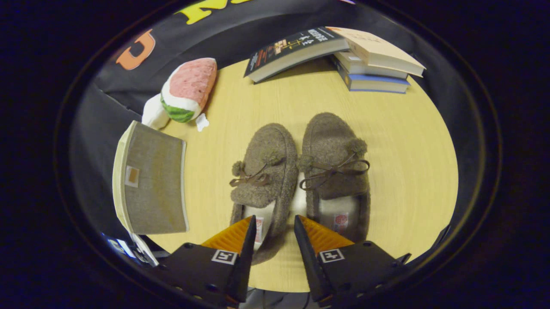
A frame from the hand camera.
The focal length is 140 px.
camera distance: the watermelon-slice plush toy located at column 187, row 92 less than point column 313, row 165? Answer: no
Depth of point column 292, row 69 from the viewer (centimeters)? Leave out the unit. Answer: 30.2
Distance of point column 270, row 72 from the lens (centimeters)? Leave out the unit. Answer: 27.1
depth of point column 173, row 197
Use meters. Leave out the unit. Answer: 0.236
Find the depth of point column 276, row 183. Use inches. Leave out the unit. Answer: 6.3
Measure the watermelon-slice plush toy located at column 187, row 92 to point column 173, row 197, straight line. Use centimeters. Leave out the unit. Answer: 28.9
